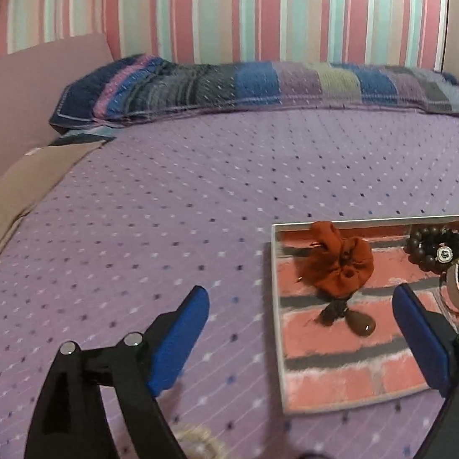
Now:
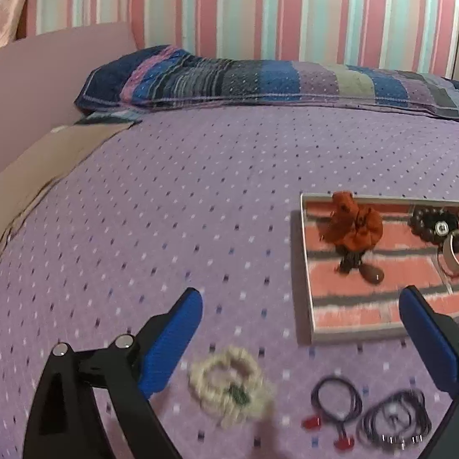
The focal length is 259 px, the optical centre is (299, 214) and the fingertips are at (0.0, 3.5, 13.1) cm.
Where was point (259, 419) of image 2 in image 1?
out of view
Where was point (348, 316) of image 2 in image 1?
[330, 380]
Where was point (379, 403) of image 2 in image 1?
out of view
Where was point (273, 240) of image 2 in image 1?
[242, 284]
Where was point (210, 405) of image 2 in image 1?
out of view
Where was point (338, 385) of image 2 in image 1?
out of view
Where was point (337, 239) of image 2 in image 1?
[317, 280]
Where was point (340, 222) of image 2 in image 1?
[320, 261]
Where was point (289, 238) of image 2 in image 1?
[261, 280]
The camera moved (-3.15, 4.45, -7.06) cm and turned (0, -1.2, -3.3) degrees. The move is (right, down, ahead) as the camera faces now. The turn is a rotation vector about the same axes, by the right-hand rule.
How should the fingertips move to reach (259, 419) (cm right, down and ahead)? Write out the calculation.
In image 1: out of view, so can't triangulate
Depth ≈ 18.3 cm
Right of the camera ≈ -3.7 cm
Down from the camera ≈ 19.2 cm
Offset = (right, down, depth) − fingertips = (-3.7, 19.2, 18.3) − (0.0, 3.5, 13.1) = (-3.7, 15.7, 5.2) cm
If I closed now, would that point be between the fingertips? no
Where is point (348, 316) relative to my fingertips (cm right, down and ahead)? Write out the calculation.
In image 1: (330, 380)
Lens distortion: too large to triangulate
Depth ≈ 28.5 cm
Right of the camera ≈ 5.8 cm
Down from the camera ≈ 12.0 cm
Offset = (right, down, depth) − fingertips = (5.8, 12.0, 28.5) − (0.0, 3.5, 13.1) = (5.8, 8.5, 15.4) cm
If I closed now, would that point be between the fingertips? no
